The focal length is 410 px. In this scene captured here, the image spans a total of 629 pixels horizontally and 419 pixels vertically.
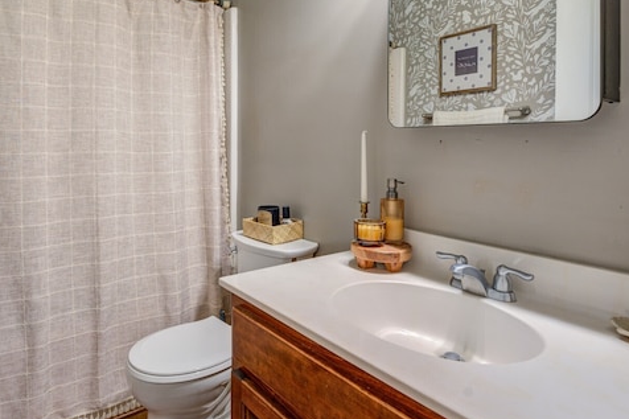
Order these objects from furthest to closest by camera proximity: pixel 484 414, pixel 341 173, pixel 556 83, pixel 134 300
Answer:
pixel 134 300 > pixel 341 173 > pixel 556 83 > pixel 484 414

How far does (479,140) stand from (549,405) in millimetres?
665

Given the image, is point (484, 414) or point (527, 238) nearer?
point (484, 414)

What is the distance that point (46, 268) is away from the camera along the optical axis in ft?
5.04

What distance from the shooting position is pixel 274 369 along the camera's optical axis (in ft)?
2.91

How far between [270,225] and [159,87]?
0.84m

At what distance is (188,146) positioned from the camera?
1.88 meters

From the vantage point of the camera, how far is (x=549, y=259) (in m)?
0.96

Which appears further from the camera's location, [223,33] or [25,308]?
[223,33]

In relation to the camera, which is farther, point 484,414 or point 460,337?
point 460,337

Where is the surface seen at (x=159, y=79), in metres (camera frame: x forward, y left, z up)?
(1.77, 0.71, 0.59)

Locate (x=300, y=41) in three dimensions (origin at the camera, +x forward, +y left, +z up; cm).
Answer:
(157, 6, 66)

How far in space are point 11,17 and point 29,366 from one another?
136 cm

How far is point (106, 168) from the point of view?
1.64 m

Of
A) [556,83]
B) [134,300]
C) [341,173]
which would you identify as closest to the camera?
[556,83]

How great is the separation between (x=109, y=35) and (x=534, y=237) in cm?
172

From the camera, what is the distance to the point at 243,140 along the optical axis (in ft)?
6.40

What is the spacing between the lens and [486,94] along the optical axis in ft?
3.38

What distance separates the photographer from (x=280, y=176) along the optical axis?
172 centimetres

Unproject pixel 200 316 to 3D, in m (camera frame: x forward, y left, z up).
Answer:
(2.00, 0.57, -0.53)

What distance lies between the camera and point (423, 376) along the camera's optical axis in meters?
0.64

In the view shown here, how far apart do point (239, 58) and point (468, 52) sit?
1.21 metres

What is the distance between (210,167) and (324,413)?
1.39 metres
